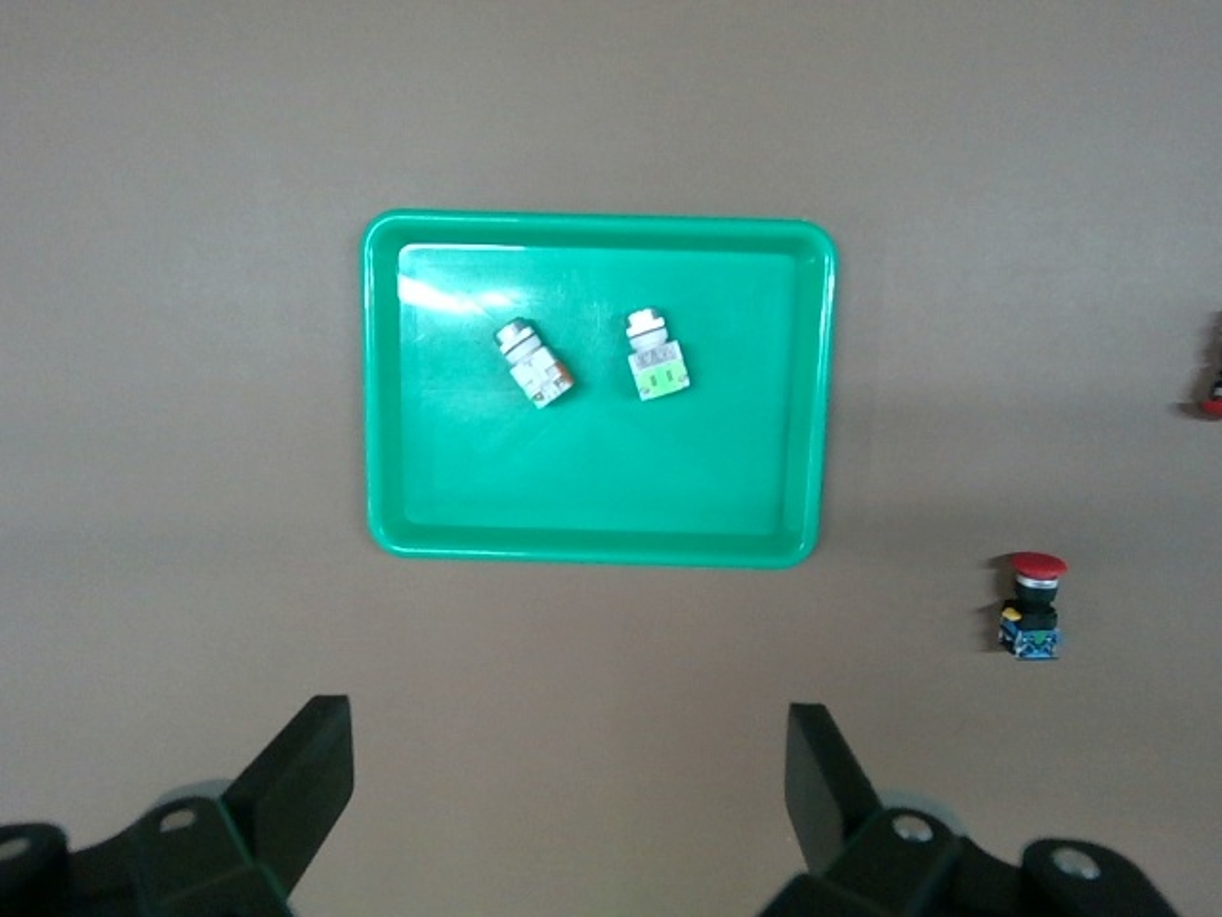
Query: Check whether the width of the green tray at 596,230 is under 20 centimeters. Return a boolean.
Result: false
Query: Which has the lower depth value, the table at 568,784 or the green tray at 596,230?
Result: The green tray.
